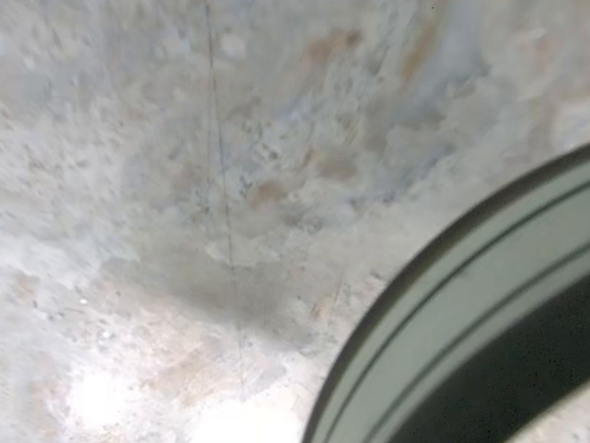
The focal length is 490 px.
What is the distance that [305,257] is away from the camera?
0.121 meters

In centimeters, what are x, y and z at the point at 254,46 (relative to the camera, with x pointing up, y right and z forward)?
(3.6, -0.9, 11.4)

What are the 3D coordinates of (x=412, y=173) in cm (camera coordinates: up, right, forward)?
(1.0, 2.8, 11.7)

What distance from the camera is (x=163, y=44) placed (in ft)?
0.375

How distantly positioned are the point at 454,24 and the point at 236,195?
0.200 feet

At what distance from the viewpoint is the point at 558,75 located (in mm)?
113

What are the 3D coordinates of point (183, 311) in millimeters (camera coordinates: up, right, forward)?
(-22, -29, 124)

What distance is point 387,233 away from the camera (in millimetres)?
120

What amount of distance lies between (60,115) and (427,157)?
87 millimetres

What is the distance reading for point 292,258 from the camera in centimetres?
12.1

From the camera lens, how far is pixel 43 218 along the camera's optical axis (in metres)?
0.121

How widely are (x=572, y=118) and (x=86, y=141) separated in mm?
113

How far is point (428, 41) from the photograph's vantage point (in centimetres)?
11.3

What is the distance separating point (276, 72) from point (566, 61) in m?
0.065

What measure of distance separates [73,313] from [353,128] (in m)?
0.083

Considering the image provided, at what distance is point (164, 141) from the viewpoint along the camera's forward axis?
118 mm

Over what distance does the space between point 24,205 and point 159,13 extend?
54 millimetres

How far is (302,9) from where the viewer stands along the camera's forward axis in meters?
0.112
